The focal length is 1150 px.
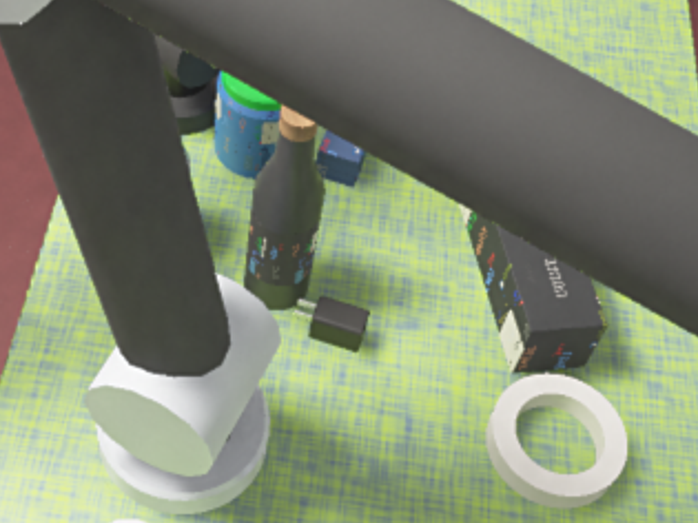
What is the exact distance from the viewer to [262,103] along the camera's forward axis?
1.042 meters

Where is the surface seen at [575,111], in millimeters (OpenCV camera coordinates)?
(100, -67, 521)

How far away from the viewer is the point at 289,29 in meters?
0.518

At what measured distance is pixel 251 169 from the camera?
43.80 inches

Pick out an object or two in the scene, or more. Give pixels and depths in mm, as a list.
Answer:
- bottle (284, 218): 935 mm
- charger (335, 322): 1005 mm

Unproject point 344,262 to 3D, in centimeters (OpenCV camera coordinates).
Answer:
(-0.5, 0.1, 108.7)

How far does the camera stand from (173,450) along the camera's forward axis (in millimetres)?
843

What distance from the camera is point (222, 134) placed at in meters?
1.097

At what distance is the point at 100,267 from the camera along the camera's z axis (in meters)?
0.727

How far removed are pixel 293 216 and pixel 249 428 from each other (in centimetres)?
17.6

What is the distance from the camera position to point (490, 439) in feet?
3.221

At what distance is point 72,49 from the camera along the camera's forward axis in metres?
0.589
